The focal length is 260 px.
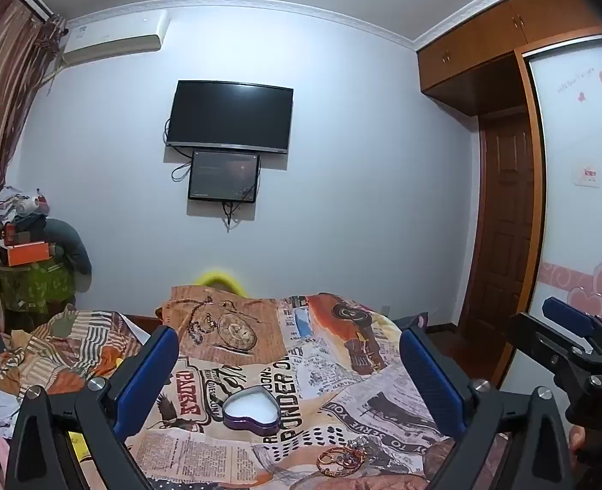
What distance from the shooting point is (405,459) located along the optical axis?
0.813ft

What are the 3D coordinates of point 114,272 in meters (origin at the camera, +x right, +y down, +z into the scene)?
(-1.199, 0.172, 1.386)

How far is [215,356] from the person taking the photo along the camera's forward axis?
2.100 feet

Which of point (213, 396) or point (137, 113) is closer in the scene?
point (213, 396)

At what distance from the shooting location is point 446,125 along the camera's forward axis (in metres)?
1.86

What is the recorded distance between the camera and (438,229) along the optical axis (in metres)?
1.95

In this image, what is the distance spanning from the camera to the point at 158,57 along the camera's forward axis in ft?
4.11

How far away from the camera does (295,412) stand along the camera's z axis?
416 millimetres

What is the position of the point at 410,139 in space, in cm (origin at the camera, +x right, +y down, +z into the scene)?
(84.6, -80.8, 178.1)

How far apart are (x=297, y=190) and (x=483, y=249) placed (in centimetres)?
165.1

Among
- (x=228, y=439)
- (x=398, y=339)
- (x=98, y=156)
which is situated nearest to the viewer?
(x=228, y=439)

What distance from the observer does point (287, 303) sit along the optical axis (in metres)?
1.05

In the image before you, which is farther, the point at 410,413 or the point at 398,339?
the point at 398,339

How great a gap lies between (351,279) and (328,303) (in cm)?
83.0

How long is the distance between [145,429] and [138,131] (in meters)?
1.63

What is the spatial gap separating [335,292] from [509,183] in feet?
5.48

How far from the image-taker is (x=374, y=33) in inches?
62.25

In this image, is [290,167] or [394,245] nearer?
[290,167]

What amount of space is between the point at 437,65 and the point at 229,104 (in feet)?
5.23

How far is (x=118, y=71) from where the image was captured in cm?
118.8

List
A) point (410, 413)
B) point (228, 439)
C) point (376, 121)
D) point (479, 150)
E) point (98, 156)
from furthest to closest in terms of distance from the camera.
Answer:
point (479, 150)
point (376, 121)
point (98, 156)
point (410, 413)
point (228, 439)

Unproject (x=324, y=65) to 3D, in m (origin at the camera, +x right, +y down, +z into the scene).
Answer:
(0.178, -1.263, 1.543)

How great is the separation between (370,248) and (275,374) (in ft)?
4.67
